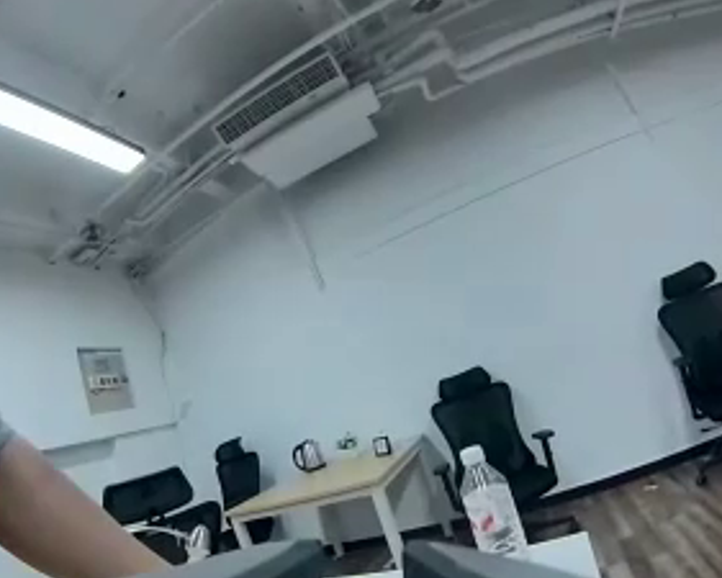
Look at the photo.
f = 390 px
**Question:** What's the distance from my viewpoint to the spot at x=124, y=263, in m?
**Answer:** 3.55 m

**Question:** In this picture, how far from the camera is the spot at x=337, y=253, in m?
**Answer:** 3.06 m

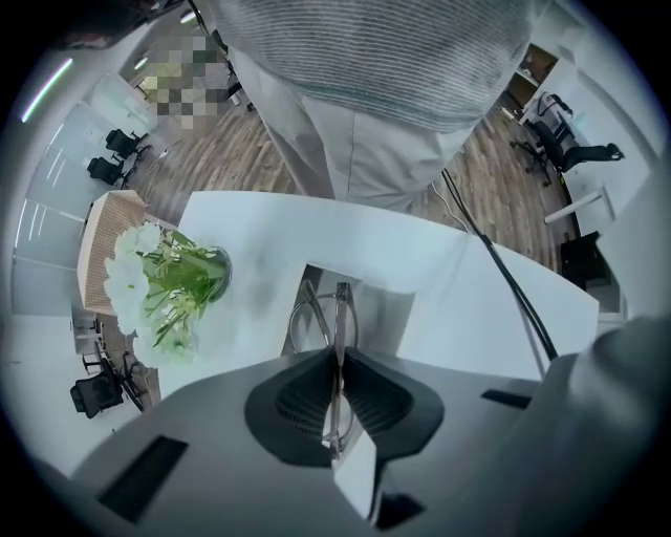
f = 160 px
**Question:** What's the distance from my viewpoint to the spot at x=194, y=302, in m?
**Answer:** 0.12 m

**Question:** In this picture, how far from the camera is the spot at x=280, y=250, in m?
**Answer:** 0.16 m

